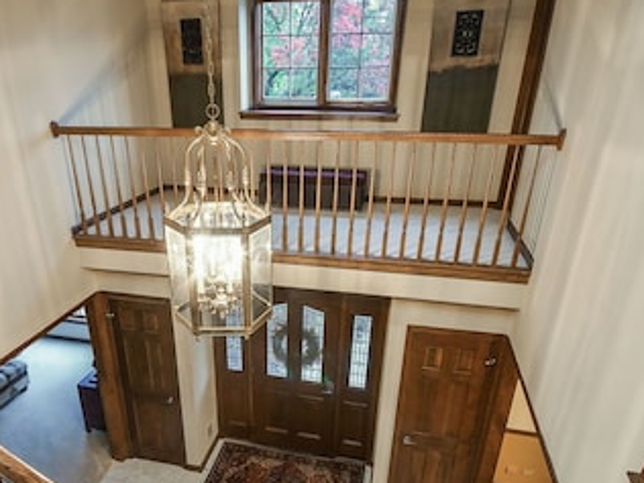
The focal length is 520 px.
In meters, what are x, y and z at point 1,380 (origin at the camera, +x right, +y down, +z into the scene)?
(-4.13, 1.78, 6.02)

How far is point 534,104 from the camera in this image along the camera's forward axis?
174 inches

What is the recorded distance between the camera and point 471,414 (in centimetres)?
445

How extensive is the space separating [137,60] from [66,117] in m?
1.32

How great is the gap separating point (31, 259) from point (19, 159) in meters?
0.72

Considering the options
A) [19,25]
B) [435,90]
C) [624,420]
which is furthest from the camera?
[435,90]

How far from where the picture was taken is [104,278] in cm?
452

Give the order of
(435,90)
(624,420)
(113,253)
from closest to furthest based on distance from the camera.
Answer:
1. (624,420)
2. (113,253)
3. (435,90)

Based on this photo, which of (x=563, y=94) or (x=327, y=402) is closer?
(x=563, y=94)

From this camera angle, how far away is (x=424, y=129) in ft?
16.7

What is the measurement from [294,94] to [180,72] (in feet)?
3.79

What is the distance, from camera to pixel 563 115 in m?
3.45

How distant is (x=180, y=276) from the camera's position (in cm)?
233

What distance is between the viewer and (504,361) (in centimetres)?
420

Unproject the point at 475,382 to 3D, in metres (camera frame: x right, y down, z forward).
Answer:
(1.24, 1.19, 4.35)

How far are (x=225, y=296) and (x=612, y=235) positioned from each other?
167 centimetres

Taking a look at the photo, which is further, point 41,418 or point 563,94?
point 41,418

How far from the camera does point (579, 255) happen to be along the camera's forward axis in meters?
2.74

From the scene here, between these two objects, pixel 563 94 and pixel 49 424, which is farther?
pixel 49 424

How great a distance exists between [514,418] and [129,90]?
5.11 meters

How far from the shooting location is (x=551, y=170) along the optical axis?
11.4ft

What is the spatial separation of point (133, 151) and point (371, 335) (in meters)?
2.87

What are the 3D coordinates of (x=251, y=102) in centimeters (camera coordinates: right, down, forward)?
(-75, -135, 541)
